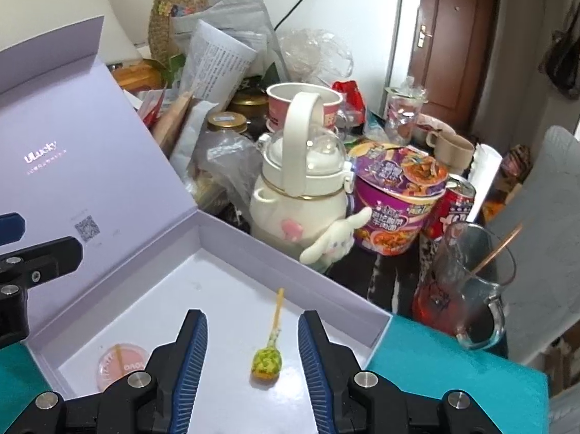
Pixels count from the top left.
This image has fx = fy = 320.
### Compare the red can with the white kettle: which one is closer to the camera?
the white kettle

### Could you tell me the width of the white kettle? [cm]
8.2 cm

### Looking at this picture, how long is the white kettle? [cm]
14.4 cm

